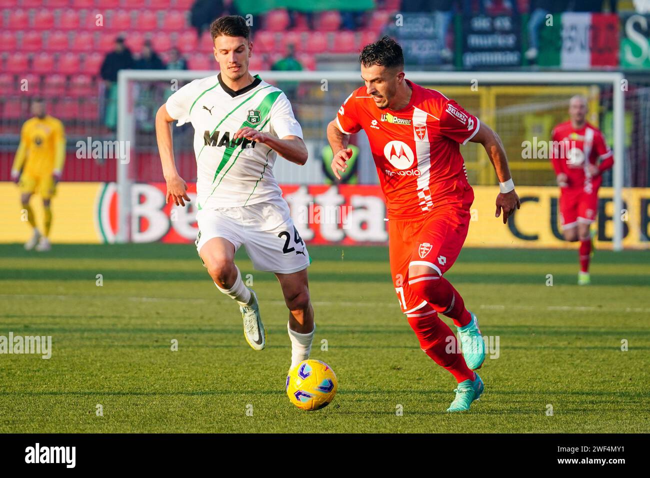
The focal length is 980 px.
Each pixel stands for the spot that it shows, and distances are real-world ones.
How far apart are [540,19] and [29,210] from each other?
11218 mm

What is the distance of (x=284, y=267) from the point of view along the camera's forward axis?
604 centimetres

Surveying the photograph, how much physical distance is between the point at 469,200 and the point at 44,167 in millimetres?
13085

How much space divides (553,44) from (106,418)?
17.7 metres

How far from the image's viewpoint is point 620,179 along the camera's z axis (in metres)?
17.4

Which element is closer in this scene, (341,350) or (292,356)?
(292,356)

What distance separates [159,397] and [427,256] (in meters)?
1.74

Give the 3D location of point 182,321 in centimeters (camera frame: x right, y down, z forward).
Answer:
(-132, 77, 907)

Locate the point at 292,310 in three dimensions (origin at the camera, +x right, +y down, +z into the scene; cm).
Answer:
(-20, 45, 609)

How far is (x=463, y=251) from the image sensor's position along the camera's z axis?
18234 millimetres

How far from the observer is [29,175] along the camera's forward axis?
17.4 metres

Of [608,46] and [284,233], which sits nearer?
[284,233]

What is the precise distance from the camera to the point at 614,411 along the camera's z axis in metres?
5.42

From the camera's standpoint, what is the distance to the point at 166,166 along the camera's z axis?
5.97 meters

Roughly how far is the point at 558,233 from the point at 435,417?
13.4 meters

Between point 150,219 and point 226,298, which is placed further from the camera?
point 150,219

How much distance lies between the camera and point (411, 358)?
7293 millimetres

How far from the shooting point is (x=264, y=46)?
23.4 meters

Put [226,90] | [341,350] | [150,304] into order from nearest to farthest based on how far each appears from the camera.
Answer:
[226,90], [341,350], [150,304]

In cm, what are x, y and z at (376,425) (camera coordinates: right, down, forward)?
(26, 95, 498)

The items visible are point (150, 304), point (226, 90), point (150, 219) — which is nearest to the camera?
point (226, 90)

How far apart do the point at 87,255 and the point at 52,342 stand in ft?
28.2

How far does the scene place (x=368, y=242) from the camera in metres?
18.3
